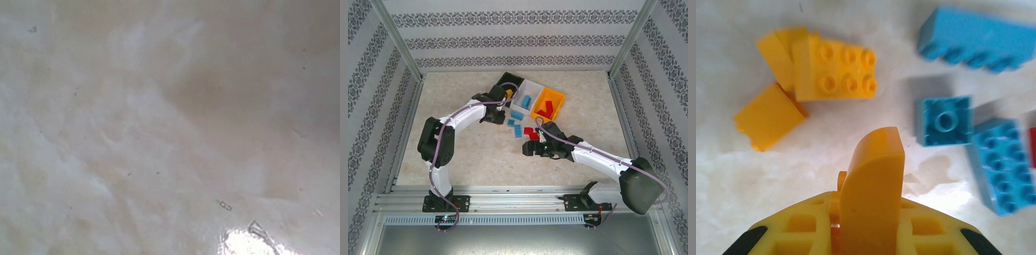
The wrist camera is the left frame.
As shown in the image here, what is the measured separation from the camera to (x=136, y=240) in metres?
0.21

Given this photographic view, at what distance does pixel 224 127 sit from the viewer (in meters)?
0.18

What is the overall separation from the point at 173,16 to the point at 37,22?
0.09m

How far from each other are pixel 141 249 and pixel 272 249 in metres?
0.07

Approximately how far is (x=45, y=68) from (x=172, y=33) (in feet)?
0.27

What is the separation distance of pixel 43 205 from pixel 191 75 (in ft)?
0.38

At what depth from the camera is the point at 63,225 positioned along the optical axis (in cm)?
24.5

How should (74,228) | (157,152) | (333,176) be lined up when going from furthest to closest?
(74,228) → (157,152) → (333,176)

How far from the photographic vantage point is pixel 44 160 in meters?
0.25

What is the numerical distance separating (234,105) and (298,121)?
0.088 ft

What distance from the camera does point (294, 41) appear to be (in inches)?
6.31

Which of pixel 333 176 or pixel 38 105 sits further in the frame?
pixel 38 105

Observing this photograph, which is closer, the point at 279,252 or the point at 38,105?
the point at 279,252

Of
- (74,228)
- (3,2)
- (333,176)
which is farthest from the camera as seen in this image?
(3,2)

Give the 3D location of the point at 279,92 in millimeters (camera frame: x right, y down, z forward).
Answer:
(39, -12, 165)

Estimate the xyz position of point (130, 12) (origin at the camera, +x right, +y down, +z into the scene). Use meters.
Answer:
(-0.016, -0.049, 0.209)

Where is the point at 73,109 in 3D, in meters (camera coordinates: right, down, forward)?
(-0.045, -0.008, 0.236)

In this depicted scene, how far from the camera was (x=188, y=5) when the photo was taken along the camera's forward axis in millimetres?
189

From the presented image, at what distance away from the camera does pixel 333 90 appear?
152 mm

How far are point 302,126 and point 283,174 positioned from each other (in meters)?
0.02

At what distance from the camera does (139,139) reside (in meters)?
0.21

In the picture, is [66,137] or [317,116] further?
[66,137]

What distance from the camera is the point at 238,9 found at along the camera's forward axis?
174 millimetres
